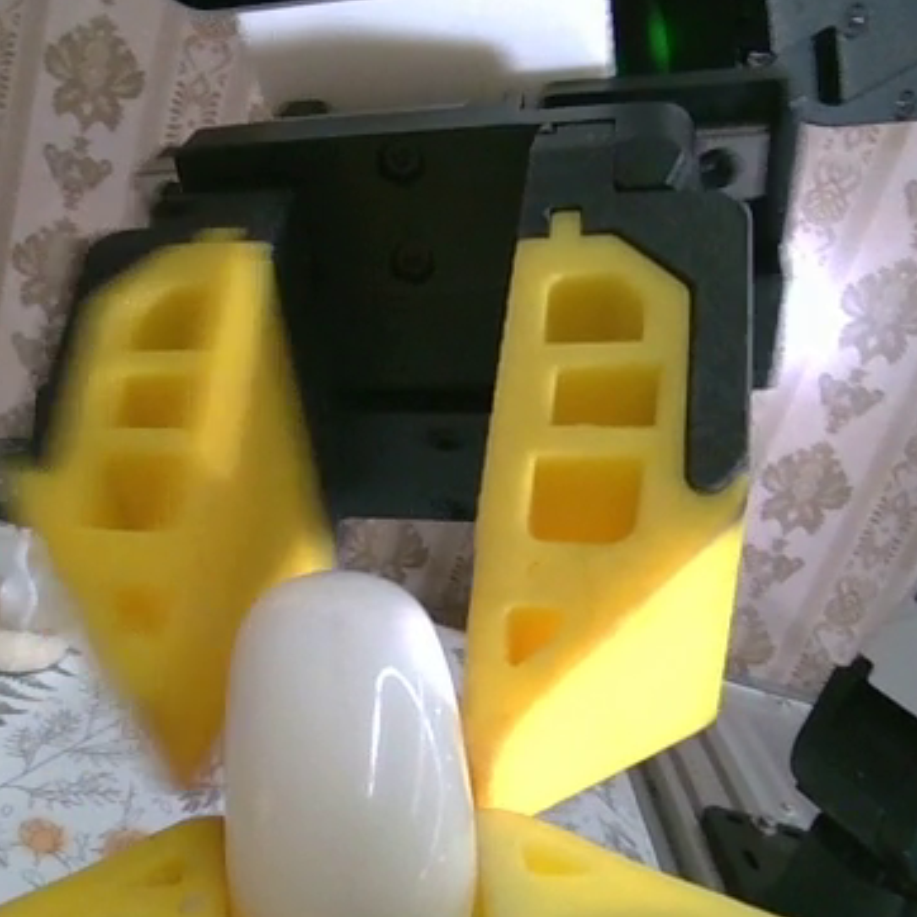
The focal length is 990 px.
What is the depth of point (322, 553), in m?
0.16
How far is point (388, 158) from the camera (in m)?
0.14
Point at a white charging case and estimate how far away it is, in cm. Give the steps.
Position in the image: (350, 814)
Edges: (226, 848), (474, 838)
Size in pixels = sqrt((474 - 226)^2 + (848 - 838)^2) = 248 px
Actual size: about 1.9 cm
Depth = focal length * actual size / size in pixels = 990 * 1.9 / 248 = 7.6 cm
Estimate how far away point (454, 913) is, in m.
0.07
